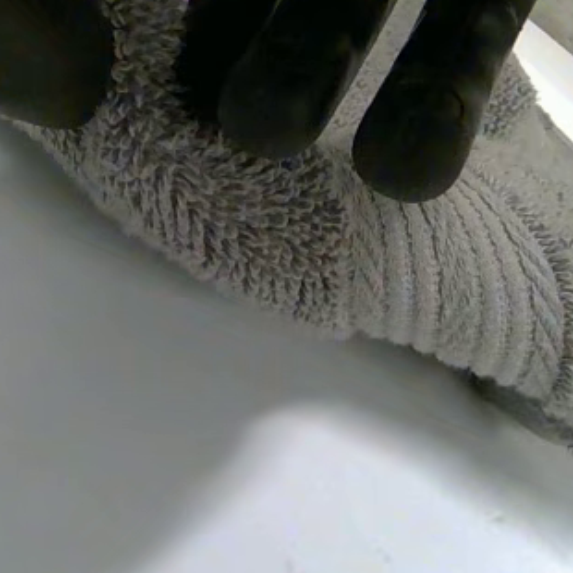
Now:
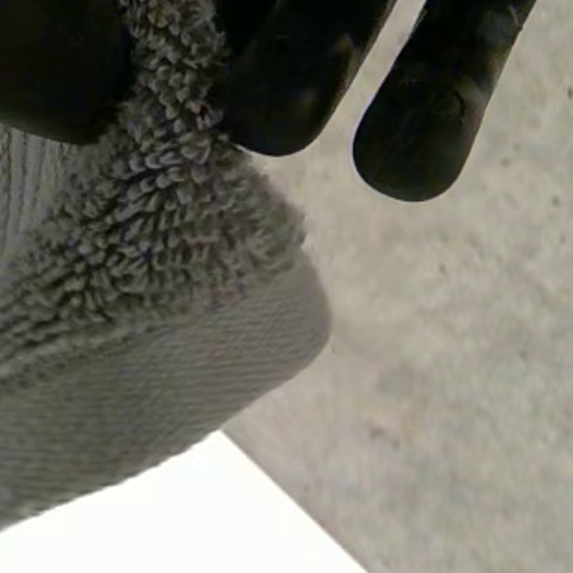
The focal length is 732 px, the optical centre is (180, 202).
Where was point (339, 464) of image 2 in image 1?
out of view
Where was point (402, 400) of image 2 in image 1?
out of view
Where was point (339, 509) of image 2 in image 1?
out of view
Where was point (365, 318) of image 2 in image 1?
out of view
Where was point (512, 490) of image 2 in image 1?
out of view
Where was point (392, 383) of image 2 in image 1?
out of view
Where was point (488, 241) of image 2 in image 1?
out of view
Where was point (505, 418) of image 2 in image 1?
out of view
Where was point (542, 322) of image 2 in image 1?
out of view
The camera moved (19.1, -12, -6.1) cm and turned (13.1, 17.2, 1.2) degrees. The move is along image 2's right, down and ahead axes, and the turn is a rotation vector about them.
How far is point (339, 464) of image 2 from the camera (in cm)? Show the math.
In image 1: out of view, so can't triangulate
Depth ≈ 68.5 cm
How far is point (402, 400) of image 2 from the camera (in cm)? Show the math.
In image 1: out of view, so can't triangulate
Depth ≈ 66.3 cm
